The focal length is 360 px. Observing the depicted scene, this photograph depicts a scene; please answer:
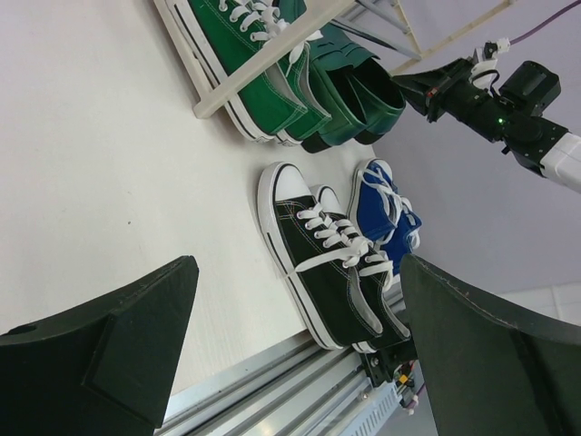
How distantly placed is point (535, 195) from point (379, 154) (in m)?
0.360

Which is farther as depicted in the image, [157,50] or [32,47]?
[157,50]

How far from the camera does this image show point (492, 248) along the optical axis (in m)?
0.783

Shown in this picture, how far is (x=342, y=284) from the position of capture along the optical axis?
43.4 cm

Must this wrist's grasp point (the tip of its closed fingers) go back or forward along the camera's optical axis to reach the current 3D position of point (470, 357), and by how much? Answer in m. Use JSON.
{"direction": "back", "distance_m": 0.062}

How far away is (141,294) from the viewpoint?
0.099m

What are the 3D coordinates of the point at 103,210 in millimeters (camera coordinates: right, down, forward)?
(-163, -7, 301)

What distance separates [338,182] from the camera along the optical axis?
0.658 metres

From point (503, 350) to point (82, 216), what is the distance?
0.304m

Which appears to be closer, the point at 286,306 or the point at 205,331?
the point at 205,331

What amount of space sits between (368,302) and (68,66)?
41.9 centimetres

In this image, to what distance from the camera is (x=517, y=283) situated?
0.759 meters

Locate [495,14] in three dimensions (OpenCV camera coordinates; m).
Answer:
(0.418, -0.428, 0.733)

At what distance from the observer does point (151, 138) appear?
14.32 inches

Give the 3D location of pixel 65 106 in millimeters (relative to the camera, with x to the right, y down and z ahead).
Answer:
(-199, -97, 305)

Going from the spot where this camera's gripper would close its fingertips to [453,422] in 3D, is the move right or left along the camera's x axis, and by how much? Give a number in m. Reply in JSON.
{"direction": "right", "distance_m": 0.043}

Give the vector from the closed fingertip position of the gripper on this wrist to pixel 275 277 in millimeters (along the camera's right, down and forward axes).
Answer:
(-25, 53, 289)

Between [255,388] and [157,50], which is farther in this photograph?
[157,50]

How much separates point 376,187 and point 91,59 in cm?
47.4

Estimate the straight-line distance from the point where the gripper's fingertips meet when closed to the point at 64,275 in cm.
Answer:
20.7

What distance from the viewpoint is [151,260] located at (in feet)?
1.048

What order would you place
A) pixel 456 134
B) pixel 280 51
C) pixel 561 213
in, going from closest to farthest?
pixel 280 51 < pixel 561 213 < pixel 456 134

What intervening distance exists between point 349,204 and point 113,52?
436mm

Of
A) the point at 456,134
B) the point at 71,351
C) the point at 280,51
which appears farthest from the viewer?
the point at 456,134

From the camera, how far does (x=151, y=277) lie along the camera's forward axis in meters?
0.115

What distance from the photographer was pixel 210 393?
0.335m

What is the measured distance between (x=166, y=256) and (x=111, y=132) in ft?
0.419
